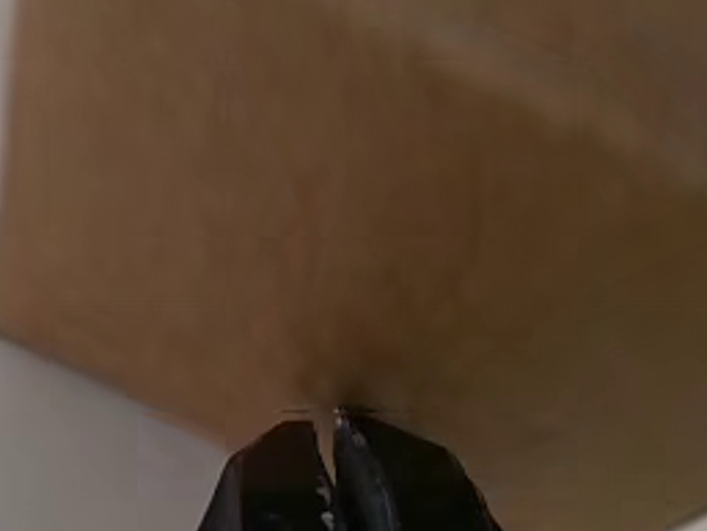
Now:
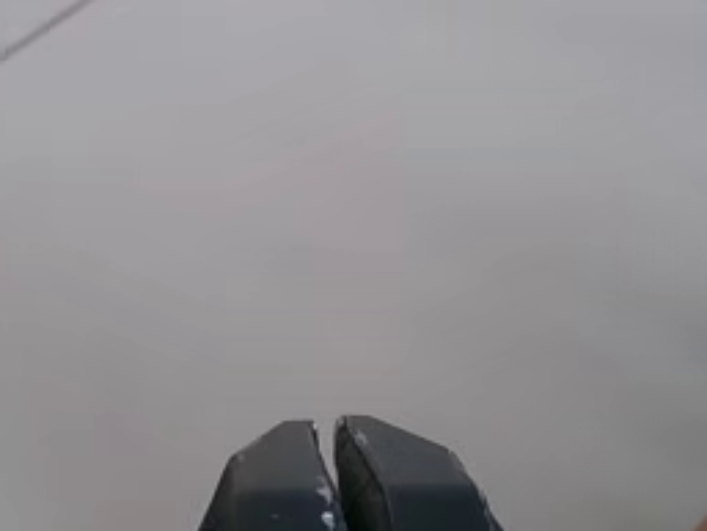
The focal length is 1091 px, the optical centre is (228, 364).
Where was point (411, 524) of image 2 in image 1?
on the gripper
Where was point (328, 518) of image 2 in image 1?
on the gripper
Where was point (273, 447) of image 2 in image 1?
on the gripper
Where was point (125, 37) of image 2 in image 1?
out of view
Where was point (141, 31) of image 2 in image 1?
out of view
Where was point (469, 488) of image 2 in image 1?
on the gripper
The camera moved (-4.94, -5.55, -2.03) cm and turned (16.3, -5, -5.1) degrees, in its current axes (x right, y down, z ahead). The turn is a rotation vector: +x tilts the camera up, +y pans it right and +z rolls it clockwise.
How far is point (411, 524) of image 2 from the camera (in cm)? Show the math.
In image 1: it moves with the camera, so can't triangulate
Depth ≈ 7.3 cm
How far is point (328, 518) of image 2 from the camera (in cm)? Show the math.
In image 1: it moves with the camera, so can't triangulate
Depth ≈ 7.3 cm
